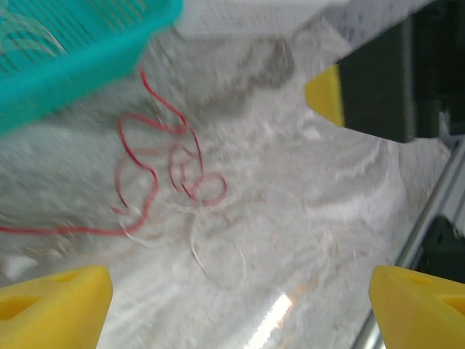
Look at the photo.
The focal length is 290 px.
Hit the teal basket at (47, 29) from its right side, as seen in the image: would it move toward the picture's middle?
no
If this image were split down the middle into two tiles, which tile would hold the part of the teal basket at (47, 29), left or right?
left
